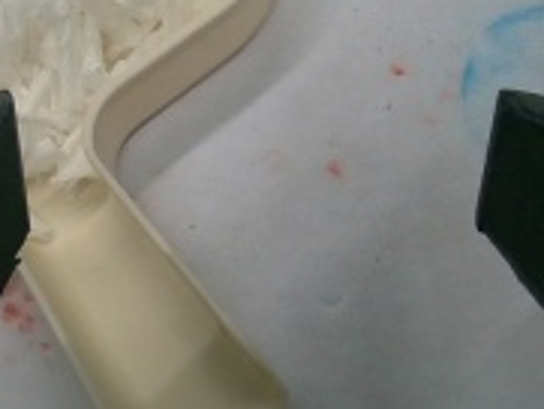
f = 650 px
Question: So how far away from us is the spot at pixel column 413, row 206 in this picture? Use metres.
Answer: Roughly 0.138m.

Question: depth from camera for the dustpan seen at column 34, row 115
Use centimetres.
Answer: It's roughly 14.5cm from the lens.

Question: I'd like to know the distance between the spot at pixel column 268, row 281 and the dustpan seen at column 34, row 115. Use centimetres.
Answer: Estimated: 6.5cm.

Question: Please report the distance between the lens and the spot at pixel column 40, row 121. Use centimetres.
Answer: 14.5cm, roughly.

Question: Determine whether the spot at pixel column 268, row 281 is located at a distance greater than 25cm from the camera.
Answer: nope

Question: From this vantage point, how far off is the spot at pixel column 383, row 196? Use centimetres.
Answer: 14.0cm, roughly.

